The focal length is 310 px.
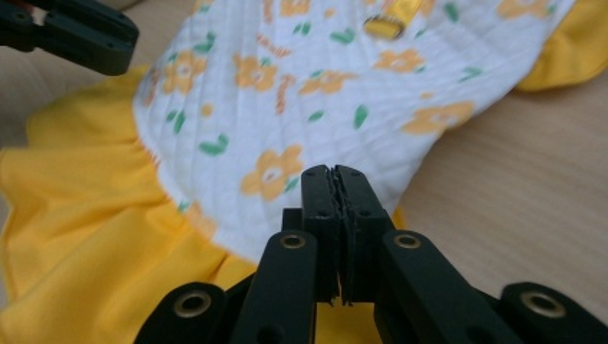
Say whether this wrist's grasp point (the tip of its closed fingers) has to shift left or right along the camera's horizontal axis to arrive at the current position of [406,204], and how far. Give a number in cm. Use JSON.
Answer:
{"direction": "right", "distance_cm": 3.8}

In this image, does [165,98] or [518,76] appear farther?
[165,98]

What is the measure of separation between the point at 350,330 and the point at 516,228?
0.278 ft

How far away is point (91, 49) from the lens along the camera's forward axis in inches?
6.73

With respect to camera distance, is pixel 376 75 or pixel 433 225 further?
pixel 376 75

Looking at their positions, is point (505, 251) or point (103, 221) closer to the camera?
point (505, 251)

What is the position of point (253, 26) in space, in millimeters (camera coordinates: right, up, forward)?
(-33, 96, 205)

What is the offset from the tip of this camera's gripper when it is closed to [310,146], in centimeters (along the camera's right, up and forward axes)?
(-0.6, 1.8, 3.0)

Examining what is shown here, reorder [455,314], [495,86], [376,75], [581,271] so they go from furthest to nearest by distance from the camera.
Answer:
[376,75] > [495,86] > [581,271] > [455,314]

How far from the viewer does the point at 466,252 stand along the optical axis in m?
0.124

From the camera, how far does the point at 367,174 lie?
0.114 meters

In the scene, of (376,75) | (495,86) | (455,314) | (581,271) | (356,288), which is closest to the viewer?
(455,314)

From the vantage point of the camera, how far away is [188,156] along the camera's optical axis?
6.15 inches

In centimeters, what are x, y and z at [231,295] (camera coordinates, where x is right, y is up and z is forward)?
(-1.4, -2.5, 6.3)

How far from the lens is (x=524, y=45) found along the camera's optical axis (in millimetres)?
150

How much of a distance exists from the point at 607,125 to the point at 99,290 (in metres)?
0.226

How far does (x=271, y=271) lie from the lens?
2.41 inches

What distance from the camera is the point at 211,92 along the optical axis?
0.176m

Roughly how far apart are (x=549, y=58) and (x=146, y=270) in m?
0.203

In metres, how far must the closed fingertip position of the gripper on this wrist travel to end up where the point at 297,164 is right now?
0.026

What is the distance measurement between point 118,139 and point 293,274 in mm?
162

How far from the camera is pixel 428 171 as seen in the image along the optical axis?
0.148m

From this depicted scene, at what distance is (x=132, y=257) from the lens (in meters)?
0.125

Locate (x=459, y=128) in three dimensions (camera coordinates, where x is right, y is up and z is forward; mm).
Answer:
(80, 22, 159)

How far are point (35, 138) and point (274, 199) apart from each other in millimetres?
173

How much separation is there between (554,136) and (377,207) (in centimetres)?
12.4

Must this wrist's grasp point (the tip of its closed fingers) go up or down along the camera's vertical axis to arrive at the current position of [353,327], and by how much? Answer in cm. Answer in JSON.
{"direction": "down", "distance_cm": 3.9}
